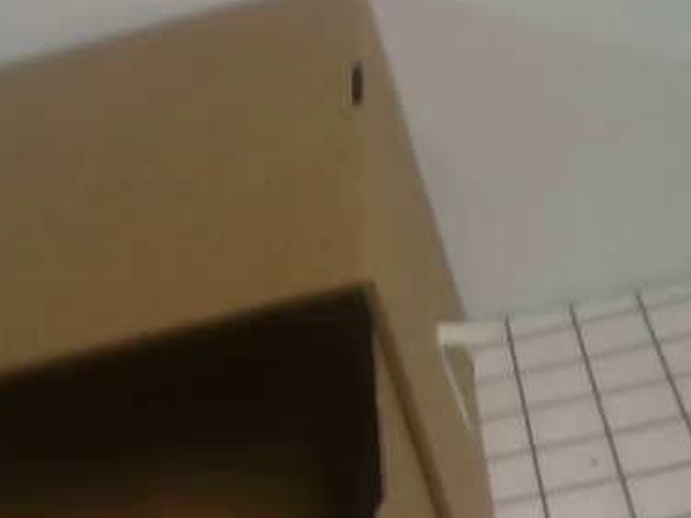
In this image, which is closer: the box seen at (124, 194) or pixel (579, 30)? The box seen at (124, 194)
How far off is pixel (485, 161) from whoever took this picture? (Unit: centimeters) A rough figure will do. 76 cm
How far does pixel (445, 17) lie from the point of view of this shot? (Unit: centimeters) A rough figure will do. 70 cm
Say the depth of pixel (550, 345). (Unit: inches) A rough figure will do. 32 in
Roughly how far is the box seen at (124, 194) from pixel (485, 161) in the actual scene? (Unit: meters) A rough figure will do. 0.31 m
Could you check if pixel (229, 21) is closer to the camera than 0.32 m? No
